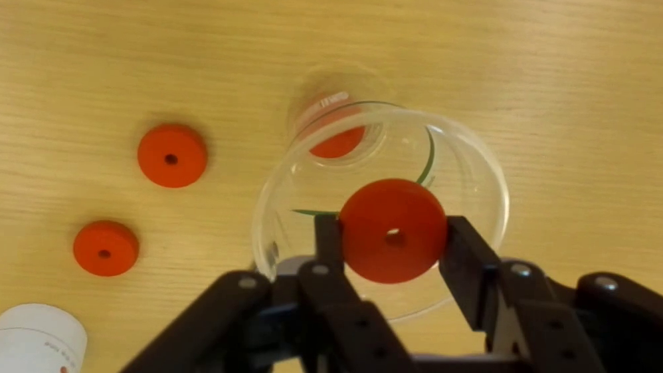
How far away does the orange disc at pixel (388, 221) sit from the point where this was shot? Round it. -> 16 centimetres.
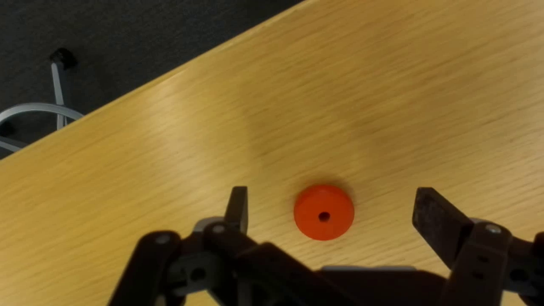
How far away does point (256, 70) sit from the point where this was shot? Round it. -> 17 centimetres.
